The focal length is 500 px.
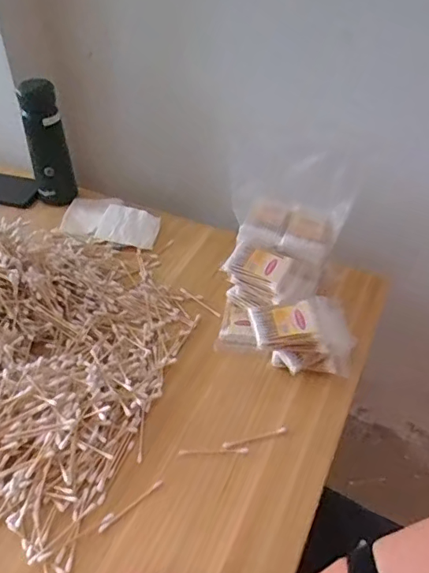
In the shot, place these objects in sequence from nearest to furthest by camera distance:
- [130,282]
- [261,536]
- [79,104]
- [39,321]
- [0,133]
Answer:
1. [261,536]
2. [39,321]
3. [130,282]
4. [79,104]
5. [0,133]

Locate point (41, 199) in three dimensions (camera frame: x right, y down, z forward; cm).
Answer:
(-26.7, -13.4, 76.9)

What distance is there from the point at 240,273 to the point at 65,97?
1.515ft

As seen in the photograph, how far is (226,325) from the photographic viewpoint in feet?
1.961

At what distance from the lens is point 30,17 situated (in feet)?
2.407

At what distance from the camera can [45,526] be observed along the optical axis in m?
0.441

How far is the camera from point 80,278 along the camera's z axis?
2.020ft

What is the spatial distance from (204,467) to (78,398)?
0.142 metres

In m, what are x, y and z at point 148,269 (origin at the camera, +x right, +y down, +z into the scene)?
(-0.088, -0.023, 0.670)

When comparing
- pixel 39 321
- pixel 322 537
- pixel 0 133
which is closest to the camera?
pixel 322 537

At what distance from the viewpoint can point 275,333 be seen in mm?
528

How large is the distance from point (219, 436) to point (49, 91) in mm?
509

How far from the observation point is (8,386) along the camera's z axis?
49.6 cm

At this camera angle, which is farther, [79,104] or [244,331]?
[79,104]

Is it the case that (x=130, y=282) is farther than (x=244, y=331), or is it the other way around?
(x=130, y=282)

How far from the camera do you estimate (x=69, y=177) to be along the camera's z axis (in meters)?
0.744

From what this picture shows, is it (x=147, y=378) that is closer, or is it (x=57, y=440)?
(x=57, y=440)

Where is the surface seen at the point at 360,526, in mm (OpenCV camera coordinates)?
(152, 248, 527)

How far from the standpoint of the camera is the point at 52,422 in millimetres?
480

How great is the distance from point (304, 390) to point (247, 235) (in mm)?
190

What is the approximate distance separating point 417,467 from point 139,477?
669mm

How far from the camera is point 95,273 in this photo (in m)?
0.627

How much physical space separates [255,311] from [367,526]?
249mm
